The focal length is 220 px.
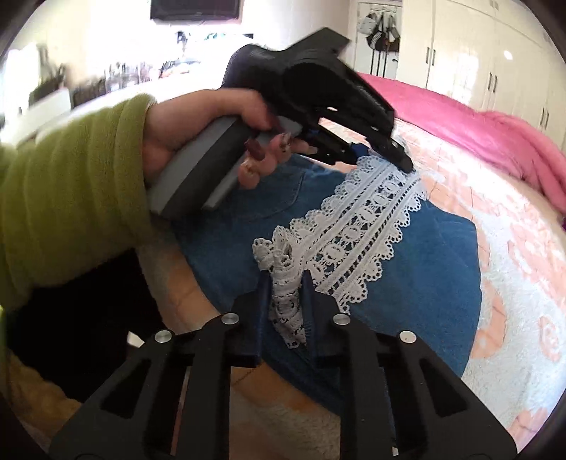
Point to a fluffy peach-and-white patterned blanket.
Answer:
[512,283]

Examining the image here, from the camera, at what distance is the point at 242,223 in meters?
0.179

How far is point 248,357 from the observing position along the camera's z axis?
0.205 ft

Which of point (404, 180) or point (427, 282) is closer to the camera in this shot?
point (427, 282)

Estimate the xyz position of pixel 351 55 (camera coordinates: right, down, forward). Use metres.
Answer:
(1.102, -2.756, 2.578)

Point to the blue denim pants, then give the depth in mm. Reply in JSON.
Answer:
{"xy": [424, 283], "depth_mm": 137}

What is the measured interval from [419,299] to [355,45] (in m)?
3.870

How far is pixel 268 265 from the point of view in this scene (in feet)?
0.443

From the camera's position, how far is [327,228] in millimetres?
155

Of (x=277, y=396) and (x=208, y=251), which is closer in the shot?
(x=277, y=396)

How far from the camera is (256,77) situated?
0.393 feet

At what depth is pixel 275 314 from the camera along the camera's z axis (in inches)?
4.66

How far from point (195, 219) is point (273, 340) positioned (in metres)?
0.123

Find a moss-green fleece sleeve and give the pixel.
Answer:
(70, 191)

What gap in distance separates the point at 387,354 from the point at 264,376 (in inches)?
3.27

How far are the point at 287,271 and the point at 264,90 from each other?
120 millimetres

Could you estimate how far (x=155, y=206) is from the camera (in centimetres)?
11.7

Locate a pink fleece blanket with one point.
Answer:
(478,127)

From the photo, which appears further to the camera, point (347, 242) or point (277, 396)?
point (347, 242)

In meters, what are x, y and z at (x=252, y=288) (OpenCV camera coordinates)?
(-0.020, 0.041, 0.138)

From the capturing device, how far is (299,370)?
0.333 ft
